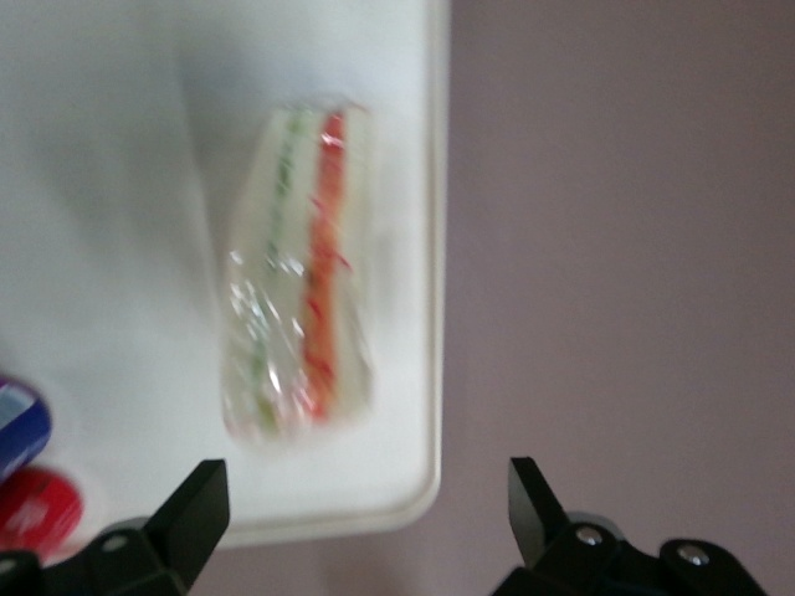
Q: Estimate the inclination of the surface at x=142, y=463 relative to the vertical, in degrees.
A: roughly 90 degrees
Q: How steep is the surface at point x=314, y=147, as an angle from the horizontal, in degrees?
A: roughly 52 degrees
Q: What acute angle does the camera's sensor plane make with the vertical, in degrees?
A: roughly 71 degrees
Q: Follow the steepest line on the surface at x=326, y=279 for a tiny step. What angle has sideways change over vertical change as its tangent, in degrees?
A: roughly 51 degrees
